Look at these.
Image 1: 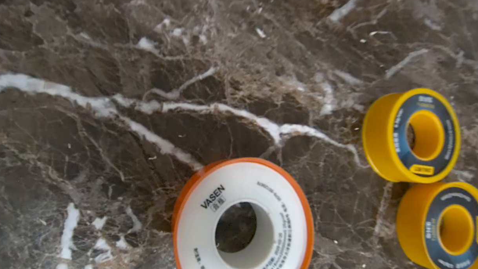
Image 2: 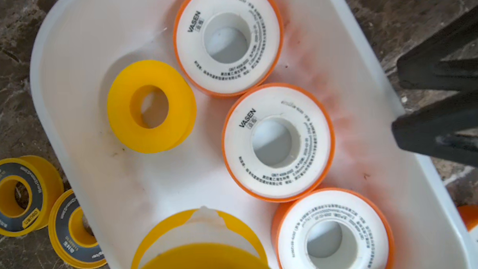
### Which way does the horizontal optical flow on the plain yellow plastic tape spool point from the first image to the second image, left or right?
left

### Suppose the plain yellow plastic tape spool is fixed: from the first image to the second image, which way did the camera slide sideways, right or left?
right

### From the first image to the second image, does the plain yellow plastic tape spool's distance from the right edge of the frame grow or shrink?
grow

